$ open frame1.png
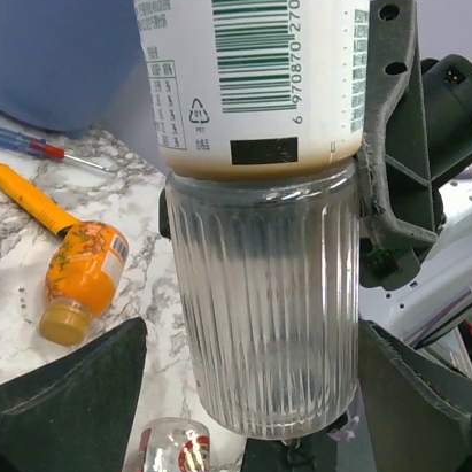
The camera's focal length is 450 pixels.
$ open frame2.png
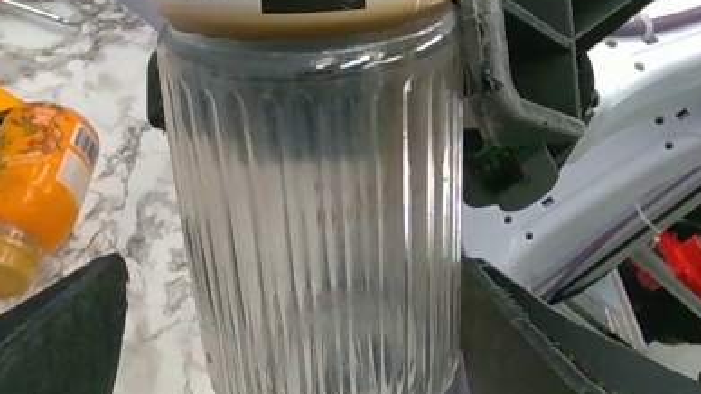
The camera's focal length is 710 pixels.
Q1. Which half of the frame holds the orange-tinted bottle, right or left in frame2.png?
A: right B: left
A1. B

